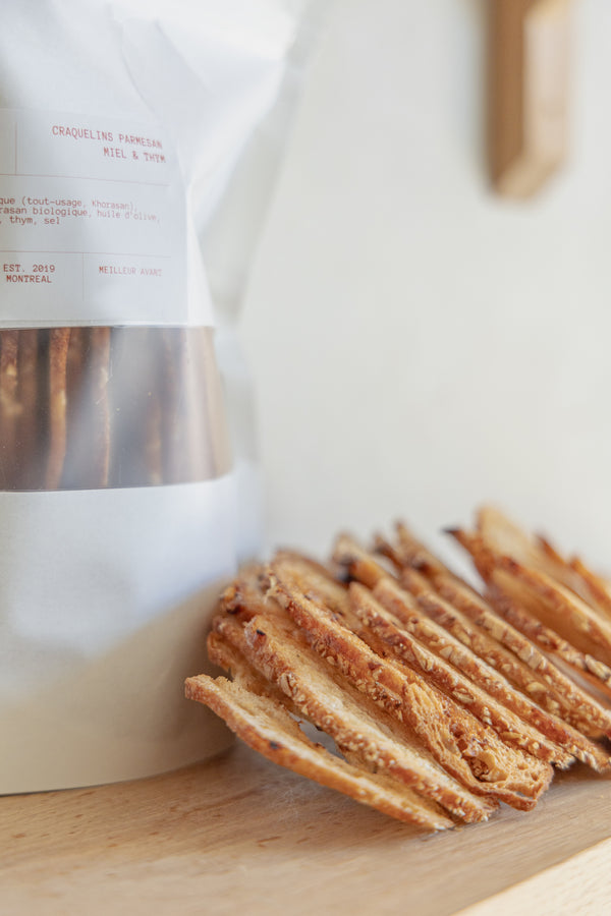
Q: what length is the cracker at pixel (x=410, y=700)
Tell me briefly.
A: Estimated 85mm.
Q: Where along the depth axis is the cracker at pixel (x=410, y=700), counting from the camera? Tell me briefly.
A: 303mm.
